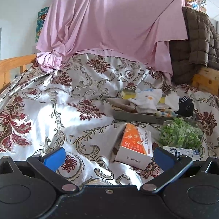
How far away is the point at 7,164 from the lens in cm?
7.1

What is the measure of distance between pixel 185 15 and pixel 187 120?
87.9 cm

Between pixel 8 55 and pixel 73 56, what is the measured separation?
86.9 centimetres

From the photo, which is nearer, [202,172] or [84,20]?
[202,172]

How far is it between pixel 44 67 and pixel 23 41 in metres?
0.73

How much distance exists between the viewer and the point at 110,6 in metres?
0.97

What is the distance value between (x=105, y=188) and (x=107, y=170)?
9.35 inches

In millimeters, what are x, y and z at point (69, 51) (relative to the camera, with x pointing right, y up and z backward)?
(-326, 472, -1003)

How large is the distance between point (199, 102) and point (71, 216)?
0.73 meters

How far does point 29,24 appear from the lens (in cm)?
100.3

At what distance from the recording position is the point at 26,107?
297 mm

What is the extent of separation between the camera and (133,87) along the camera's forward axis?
2.433 ft

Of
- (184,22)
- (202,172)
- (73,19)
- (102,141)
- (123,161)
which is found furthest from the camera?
(73,19)

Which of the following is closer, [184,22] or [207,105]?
[207,105]

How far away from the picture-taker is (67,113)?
37.8cm

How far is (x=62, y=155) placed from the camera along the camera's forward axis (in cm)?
12.3

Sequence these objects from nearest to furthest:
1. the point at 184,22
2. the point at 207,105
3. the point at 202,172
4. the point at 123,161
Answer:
the point at 202,172 → the point at 123,161 → the point at 207,105 → the point at 184,22

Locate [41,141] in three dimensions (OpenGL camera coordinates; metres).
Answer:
(-0.157, -0.073, -0.281)

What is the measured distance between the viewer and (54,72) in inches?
26.95

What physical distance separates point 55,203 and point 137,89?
718 millimetres

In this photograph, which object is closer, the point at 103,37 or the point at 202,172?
the point at 202,172

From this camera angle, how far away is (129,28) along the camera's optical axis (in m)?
1.05

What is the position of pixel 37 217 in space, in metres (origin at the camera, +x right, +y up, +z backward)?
(-0.028, -0.041, -0.035)
